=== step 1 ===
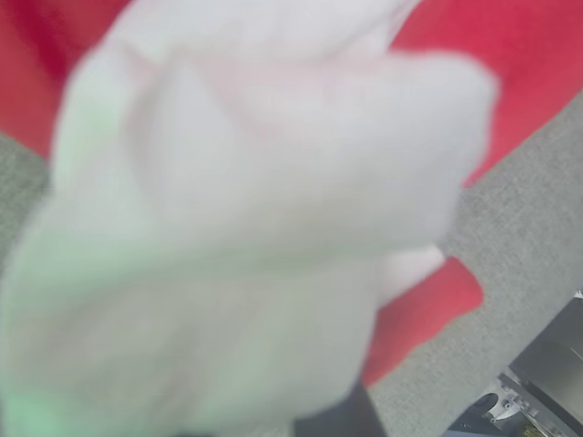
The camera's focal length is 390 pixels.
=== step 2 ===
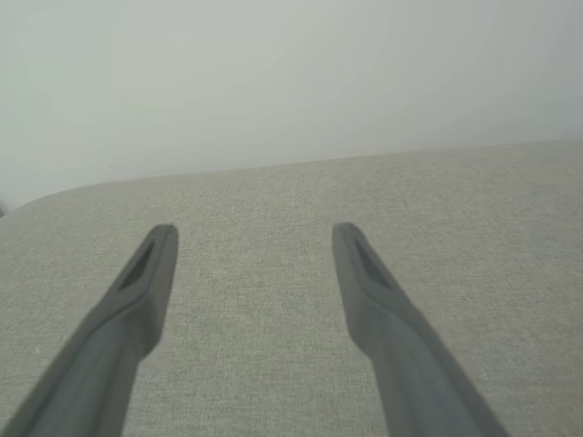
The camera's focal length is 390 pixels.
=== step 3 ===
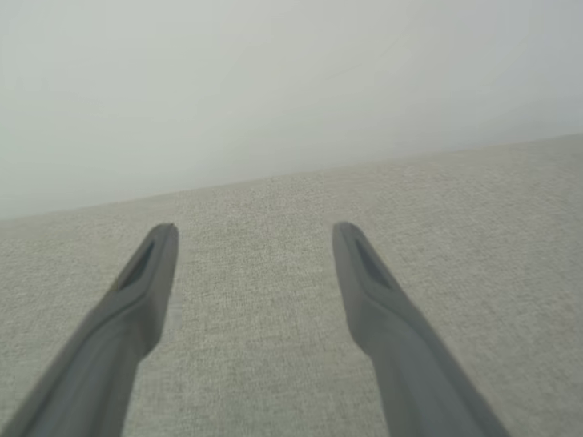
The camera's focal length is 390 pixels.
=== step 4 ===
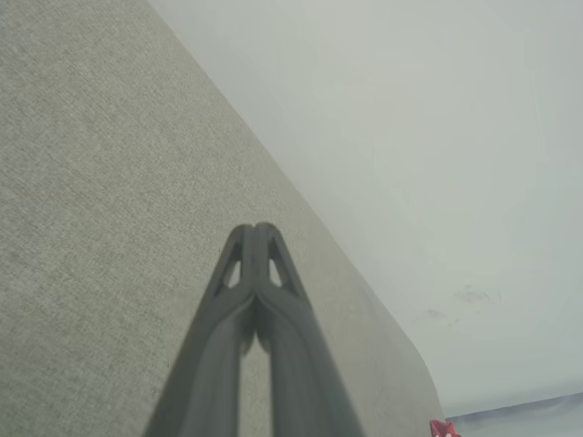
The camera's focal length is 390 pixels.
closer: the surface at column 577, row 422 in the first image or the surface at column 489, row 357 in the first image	the surface at column 489, row 357 in the first image
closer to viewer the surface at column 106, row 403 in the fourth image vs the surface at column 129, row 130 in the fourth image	the surface at column 106, row 403 in the fourth image
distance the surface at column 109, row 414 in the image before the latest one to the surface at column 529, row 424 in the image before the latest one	14.6 centimetres
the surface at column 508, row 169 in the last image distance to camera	68.3 centimetres
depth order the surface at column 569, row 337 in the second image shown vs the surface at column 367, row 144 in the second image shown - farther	the surface at column 367, row 144 in the second image shown
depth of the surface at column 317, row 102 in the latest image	63.4 centimetres
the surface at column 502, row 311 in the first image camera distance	14.4 centimetres
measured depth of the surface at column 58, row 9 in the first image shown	7.3 centimetres
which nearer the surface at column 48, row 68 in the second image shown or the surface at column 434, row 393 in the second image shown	the surface at column 434, row 393 in the second image shown
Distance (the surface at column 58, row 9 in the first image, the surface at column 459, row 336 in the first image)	15.1 centimetres
